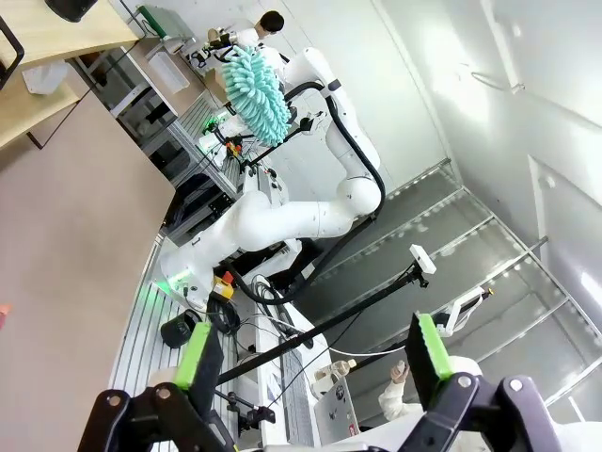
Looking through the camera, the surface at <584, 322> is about 7 ft away.
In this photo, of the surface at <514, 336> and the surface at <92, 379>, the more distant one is the surface at <514, 336>.
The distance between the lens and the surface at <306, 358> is 4 ft.
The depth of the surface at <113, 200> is 2 ft.
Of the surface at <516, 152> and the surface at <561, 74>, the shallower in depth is the surface at <561, 74>.
